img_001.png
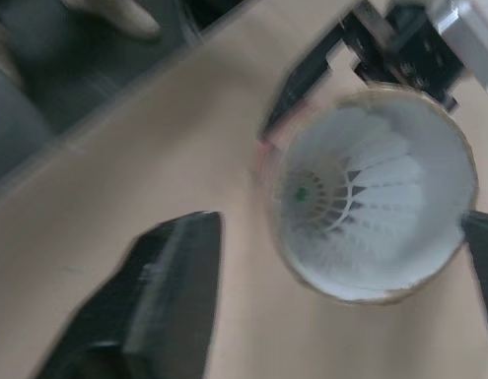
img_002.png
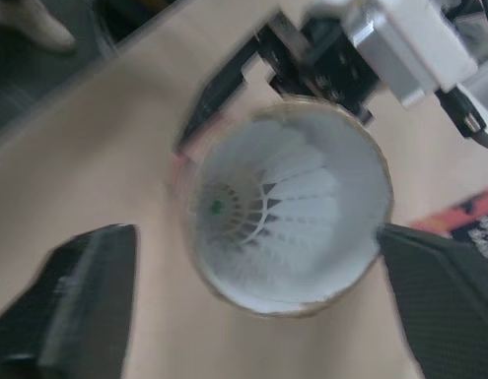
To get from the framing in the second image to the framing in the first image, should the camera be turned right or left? Left.
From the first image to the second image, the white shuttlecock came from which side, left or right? Right.
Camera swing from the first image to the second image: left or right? Right.
